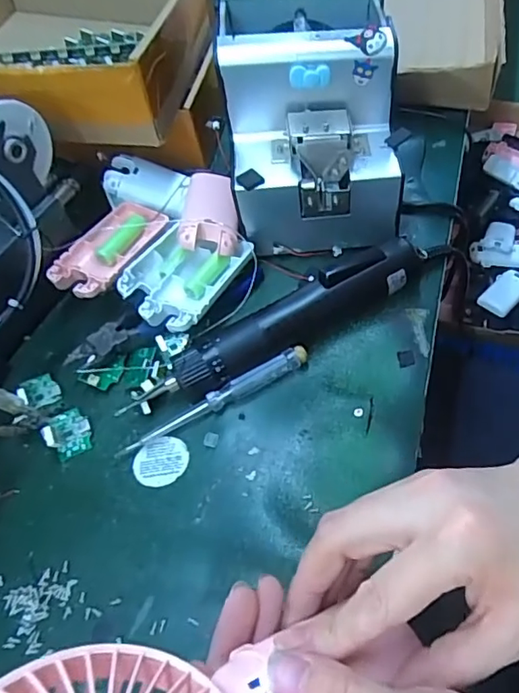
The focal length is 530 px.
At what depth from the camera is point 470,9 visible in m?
0.87

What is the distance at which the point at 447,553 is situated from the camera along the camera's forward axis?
19.8 centimetres

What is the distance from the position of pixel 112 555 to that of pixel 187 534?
45mm

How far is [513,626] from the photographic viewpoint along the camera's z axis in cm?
20.5

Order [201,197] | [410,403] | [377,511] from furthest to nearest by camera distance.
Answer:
[201,197] > [410,403] > [377,511]

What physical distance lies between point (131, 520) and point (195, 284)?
162 millimetres

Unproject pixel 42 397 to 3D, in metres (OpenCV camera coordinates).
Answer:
(-0.142, 0.033, 0.404)

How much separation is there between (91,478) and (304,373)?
15.4cm

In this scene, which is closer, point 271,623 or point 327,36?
point 271,623

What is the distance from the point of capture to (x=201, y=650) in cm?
31.2

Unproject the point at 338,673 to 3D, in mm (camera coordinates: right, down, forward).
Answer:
(30, 118, 197)

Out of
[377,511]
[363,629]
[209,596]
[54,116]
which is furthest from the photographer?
[54,116]

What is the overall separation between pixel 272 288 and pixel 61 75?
20.5 cm

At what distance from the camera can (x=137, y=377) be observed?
40.3 centimetres

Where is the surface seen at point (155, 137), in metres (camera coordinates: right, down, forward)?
(-0.075, -0.162, 0.424)

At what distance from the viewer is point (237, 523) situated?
341 mm

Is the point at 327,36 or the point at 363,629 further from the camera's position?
the point at 327,36

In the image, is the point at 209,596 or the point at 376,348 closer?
the point at 209,596

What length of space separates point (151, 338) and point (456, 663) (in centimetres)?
28.6

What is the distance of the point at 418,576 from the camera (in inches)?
7.88

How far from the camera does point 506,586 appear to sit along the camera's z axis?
20.3 cm

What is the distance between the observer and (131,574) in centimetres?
34.0

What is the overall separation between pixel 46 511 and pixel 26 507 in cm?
1.3
